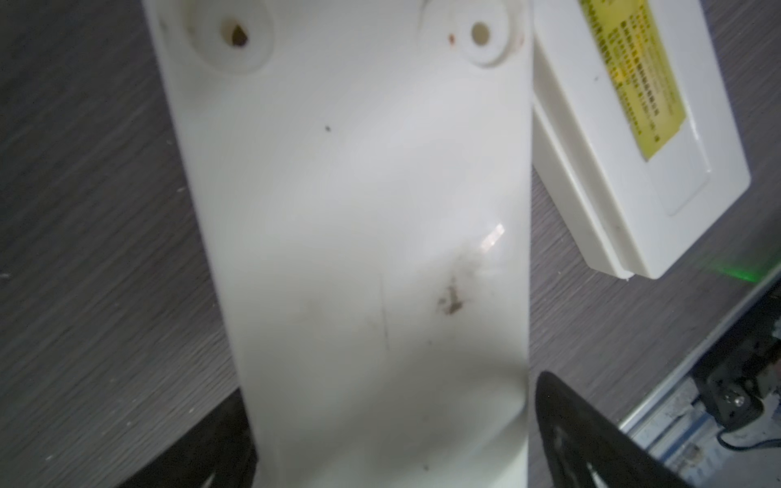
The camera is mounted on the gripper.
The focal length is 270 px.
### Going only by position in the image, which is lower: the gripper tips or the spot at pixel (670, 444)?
the spot at pixel (670, 444)

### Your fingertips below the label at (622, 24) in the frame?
yes

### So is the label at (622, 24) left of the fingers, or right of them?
right

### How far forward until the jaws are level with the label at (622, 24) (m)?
roughly 0.061m

